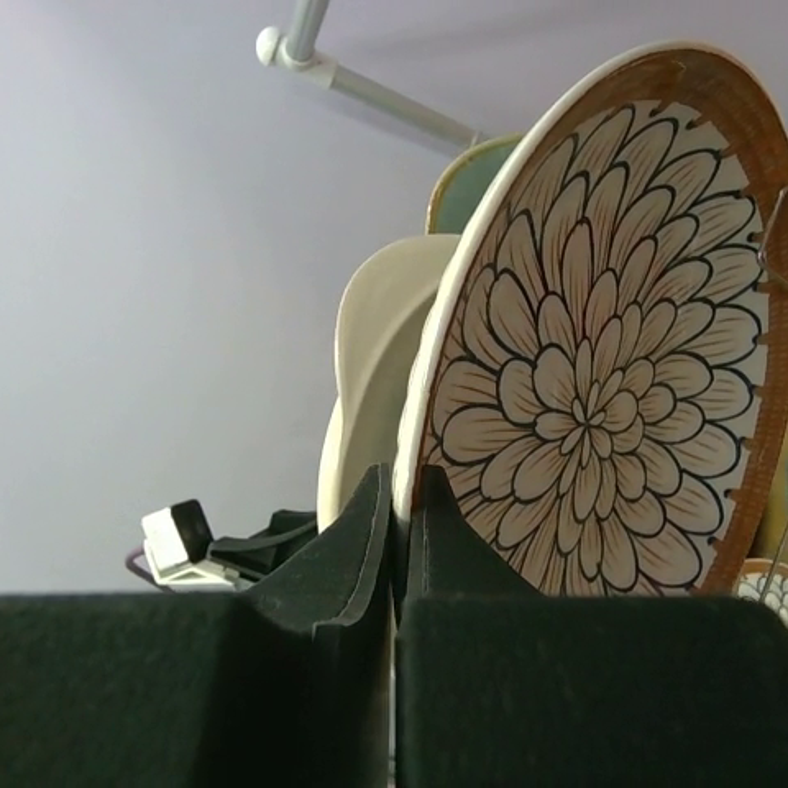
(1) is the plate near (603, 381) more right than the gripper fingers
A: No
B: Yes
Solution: B
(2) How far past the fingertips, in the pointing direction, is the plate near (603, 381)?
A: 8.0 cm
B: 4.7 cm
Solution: B
